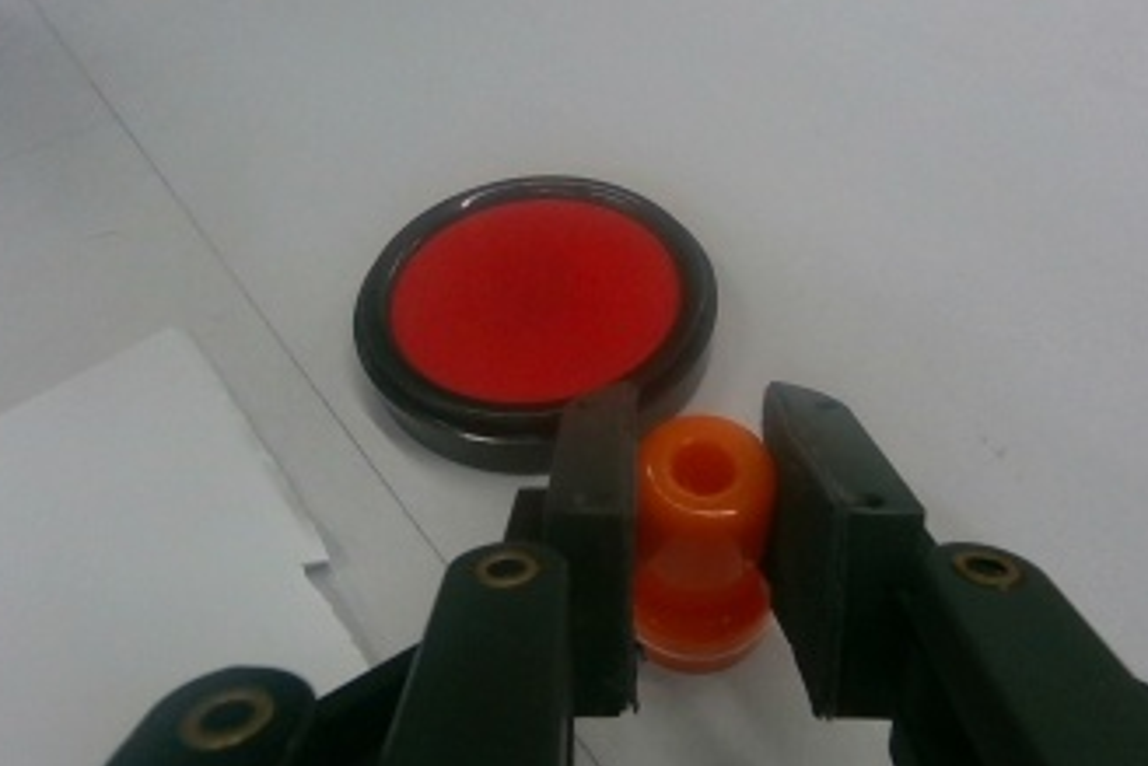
**Question:** Would you mind estimating how wide the red disc at (533, 313) is?
A: 106 millimeters
B: 55 millimeters
C: 28 millimeters
D: 206 millimeters
**Answer:** B

